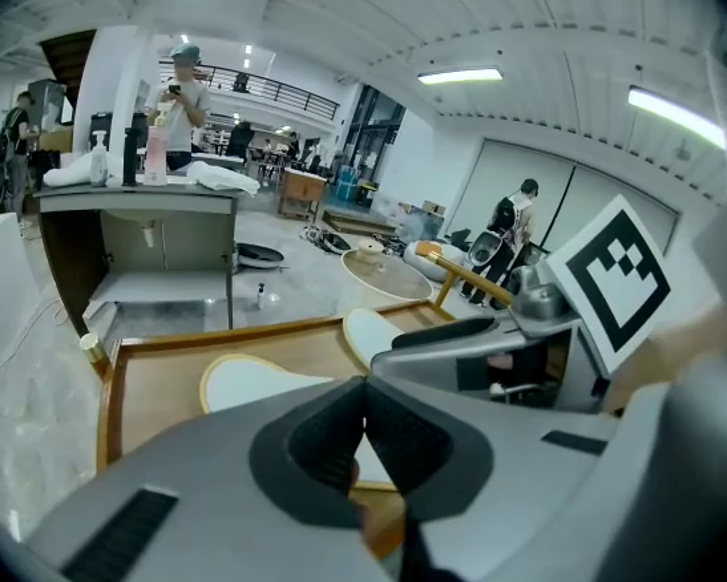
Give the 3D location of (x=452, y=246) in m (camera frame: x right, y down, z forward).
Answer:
(1.434, -0.706, 3.026)

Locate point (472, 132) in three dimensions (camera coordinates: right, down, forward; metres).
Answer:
(2.079, -2.965, 2.876)

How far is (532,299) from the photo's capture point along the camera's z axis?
104mm

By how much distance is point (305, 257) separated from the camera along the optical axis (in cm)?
204.6

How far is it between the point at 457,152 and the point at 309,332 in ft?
14.54

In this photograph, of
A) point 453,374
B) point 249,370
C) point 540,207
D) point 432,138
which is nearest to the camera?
point 453,374

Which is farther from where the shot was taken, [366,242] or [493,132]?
[493,132]

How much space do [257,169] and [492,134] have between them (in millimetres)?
4863

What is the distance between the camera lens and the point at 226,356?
207 millimetres

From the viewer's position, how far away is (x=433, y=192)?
374.6cm

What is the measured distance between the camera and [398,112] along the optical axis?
424.9 cm

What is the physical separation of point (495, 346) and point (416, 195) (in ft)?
15.19

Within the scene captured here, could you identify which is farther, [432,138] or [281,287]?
[432,138]

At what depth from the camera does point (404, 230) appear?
3.86m

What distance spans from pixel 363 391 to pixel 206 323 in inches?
48.57

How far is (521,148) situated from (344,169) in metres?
3.88

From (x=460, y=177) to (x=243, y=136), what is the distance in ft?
13.17

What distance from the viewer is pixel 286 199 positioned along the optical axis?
2902mm

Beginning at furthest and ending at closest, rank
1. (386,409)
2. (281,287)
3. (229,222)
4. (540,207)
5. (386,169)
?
(386,169) → (540,207) → (281,287) → (229,222) → (386,409)

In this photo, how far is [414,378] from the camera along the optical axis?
0.12m

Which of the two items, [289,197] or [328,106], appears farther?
[328,106]

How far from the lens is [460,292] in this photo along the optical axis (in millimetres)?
2687

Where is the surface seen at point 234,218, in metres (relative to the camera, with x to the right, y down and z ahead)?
(-0.444, -0.246, 0.593)
